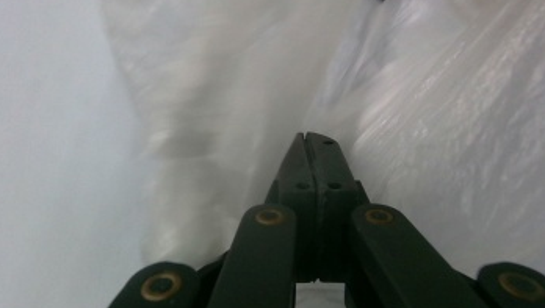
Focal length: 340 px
At what distance from the camera does the point at (8, 305) appear (centimeters)?
Answer:
14.7 cm
depth of the point at (340, 179)
Give it in centimeters.
Answer:
8.4 cm
Estimate the distance that separates the point at (32, 279) and the point at (285, 2). Give it in centimeters.
Answer:
15.7 cm
How far back from the lens is the point at (443, 10) (centimeters)?
Answer:
12.1 cm
For this image, determine the depth of the point at (342, 96). Give it in centimeters.
Answer:
12.6 cm
